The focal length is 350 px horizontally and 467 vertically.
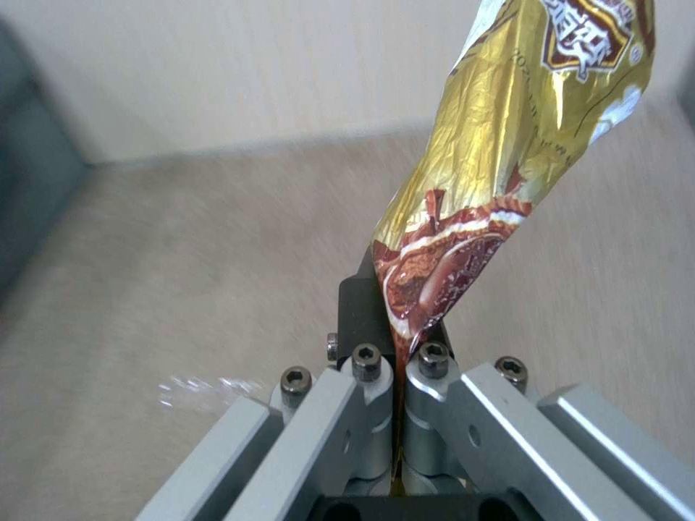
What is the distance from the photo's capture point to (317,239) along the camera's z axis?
631 millimetres

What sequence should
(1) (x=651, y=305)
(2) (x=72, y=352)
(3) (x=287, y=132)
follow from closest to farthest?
(1) (x=651, y=305), (2) (x=72, y=352), (3) (x=287, y=132)

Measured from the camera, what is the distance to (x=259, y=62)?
2.248ft

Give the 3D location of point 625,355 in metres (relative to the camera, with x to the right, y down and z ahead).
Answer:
(0.349, 0.089, 0.436)

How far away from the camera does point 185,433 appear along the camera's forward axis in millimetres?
478

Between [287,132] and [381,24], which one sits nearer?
[381,24]

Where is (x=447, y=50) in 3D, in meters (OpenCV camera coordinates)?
(0.179, -0.283, 0.624)

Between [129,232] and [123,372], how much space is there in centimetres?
28.3

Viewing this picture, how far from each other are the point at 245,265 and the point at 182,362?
16.0 cm

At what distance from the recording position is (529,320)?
0.483 meters

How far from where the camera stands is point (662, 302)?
465 mm

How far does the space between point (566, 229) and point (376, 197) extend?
31.8 centimetres

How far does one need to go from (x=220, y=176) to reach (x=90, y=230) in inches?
11.62

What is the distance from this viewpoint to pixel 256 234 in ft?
2.189

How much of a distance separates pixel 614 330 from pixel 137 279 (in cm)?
77.4

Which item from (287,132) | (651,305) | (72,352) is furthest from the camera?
(287,132)

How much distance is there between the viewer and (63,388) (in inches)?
21.75

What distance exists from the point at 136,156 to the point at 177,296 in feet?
1.294

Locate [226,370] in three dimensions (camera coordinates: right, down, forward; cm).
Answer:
(-18.0, 12.2, 52.1)

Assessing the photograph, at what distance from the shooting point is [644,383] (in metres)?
0.416

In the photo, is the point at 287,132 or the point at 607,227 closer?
the point at 607,227

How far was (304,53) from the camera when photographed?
66.4 cm
